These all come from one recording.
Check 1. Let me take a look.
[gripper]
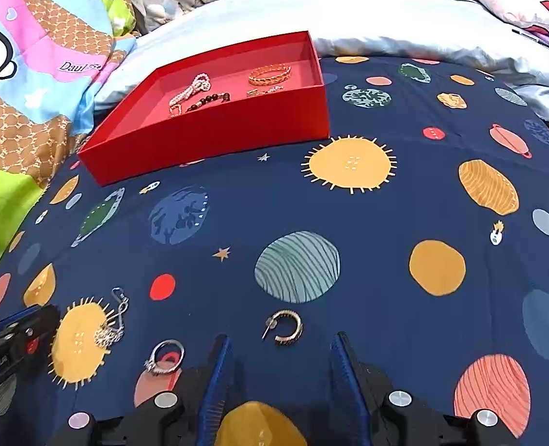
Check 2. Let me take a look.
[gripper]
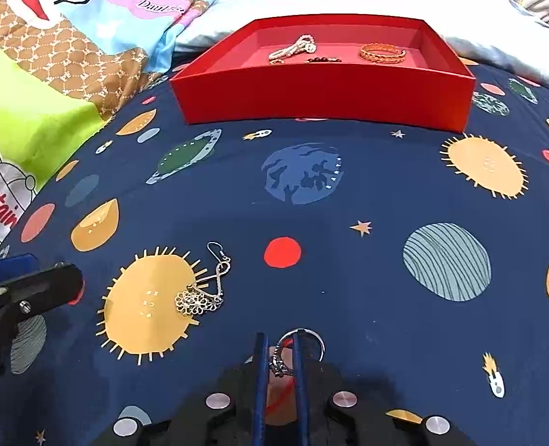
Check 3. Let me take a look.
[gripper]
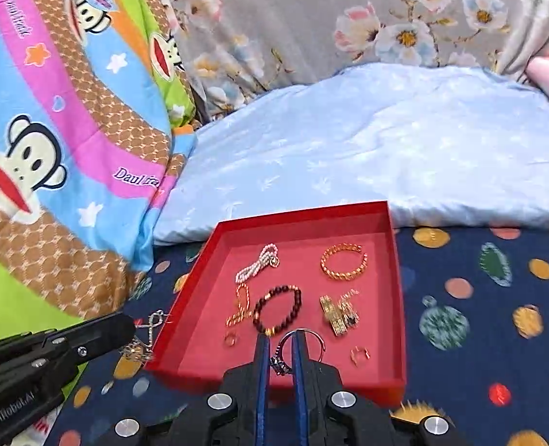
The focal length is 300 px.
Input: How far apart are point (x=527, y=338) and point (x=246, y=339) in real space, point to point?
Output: 29.7 centimeters
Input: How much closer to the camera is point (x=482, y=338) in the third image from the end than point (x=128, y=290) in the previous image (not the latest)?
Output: 4.0 centimeters
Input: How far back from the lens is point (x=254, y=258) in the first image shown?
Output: 17.9 centimeters
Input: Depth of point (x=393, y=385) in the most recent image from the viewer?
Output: 17.3 centimeters
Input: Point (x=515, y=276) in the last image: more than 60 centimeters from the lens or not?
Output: No
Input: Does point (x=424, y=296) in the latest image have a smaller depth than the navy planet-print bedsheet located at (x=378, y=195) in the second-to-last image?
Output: No
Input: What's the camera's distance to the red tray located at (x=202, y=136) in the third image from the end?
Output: 24.4 centimeters
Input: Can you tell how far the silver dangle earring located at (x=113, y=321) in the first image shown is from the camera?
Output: 17.0 centimeters
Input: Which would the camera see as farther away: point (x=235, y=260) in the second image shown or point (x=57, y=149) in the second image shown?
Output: Point (x=57, y=149) in the second image shown
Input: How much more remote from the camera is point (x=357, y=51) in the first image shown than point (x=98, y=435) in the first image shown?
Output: 32.2 centimeters
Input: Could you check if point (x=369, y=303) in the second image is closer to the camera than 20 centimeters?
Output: Yes
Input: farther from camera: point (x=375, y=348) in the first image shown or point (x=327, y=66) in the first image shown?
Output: Point (x=327, y=66) in the first image shown
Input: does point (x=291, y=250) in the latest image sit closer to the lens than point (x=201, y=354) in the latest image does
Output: No
